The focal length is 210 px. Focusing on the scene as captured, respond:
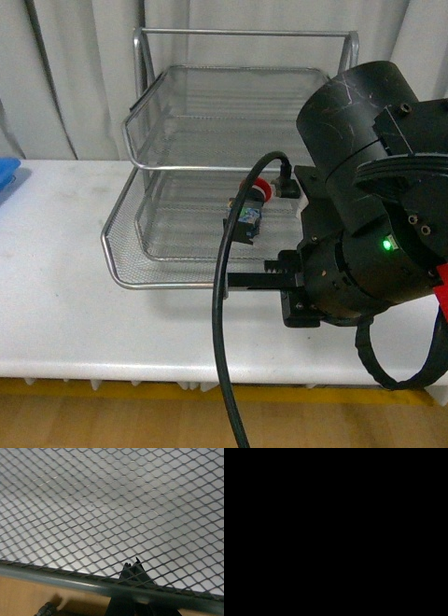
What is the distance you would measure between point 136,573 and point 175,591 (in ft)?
0.05

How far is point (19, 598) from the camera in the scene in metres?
0.92

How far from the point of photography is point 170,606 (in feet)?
0.24

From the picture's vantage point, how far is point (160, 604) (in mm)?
73

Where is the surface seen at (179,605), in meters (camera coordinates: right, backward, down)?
(0.024, -0.077, 0.026)

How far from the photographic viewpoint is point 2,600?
92.6 centimetres

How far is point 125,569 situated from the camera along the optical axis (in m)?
0.09

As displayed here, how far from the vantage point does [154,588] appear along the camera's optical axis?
0.08 m

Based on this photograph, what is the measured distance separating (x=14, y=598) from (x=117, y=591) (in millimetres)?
982

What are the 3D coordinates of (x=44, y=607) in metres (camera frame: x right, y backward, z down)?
(-0.275, -0.858, 0.306)

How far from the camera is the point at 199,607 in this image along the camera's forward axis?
0.08m

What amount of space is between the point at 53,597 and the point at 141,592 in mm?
903

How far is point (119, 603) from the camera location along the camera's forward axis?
73mm

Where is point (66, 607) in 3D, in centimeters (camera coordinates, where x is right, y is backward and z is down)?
(-18.9, -89.1, 31.9)

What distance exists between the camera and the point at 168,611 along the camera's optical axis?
70mm
